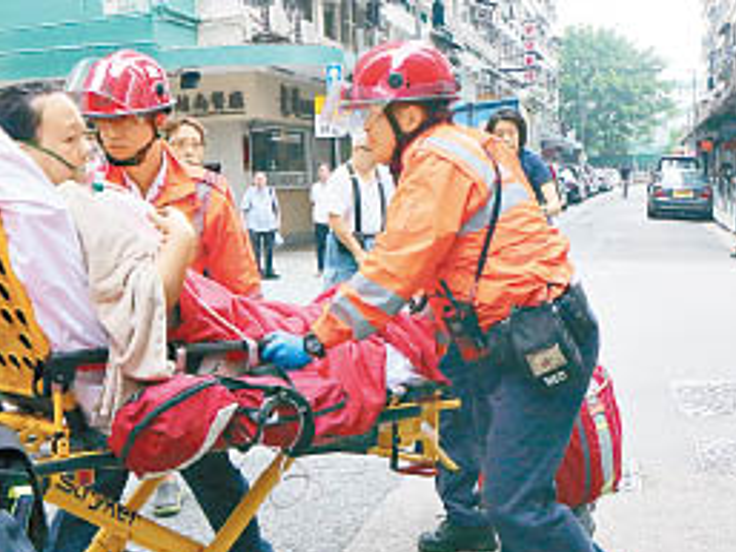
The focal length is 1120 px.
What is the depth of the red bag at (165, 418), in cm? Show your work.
Edge pixels: (111, 420), (231, 420)
Real size: about 30.4 cm
Apparent size = 231 - 111 = 120 px
Distance from the camera = focal length * real size / apparent size = 1120 * 30.4 / 120 = 283.7 cm
